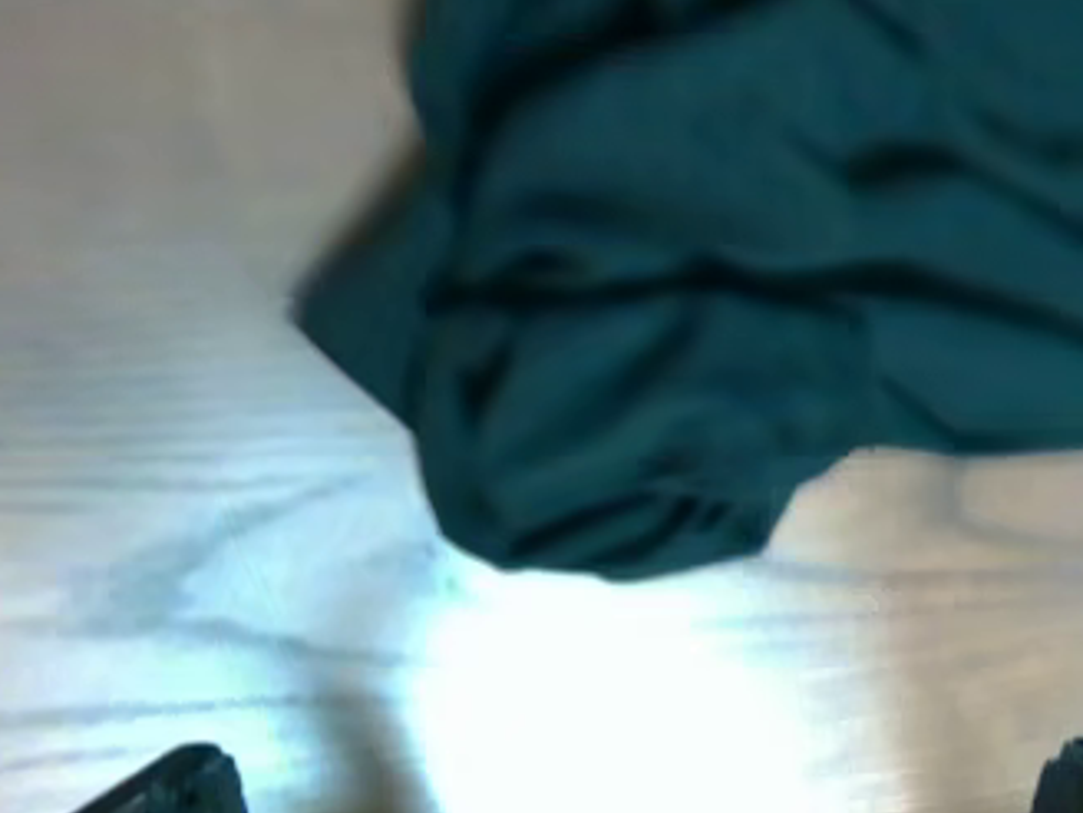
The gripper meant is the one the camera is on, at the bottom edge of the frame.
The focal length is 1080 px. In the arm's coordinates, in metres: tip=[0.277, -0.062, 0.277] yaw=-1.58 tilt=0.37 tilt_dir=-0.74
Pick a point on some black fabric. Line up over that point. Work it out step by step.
Black fabric: at (972, 123)
Going straight down, the gripper lands at: (433, 371)
Gap right in the image ≈ 0.195 m
Gap up in the image ≈ 0.087 m
Image right, in the arm's axes = (cos(yaw), sin(yaw)) = (cos(-1.58), sin(-1.58)) = (-0.009, -1.000)
Image up, in the arm's axes = (-sin(yaw), cos(yaw)) = (1.000, -0.009)
Move = gap right × image right + gap up × image up = 0.195 × (-0.009, -1.000) + 0.087 × (1.000, -0.009) = (0.085, -0.196) m
Goal = tip + move = (0.277, -0.062) + (0.085, -0.196) = (0.362, -0.258) m
Length of the move = √(0.085² + (-0.196)²) = 0.214 m
Lined up before moving (within 0.02 m)? 0.214 ≥ 0.02, so no
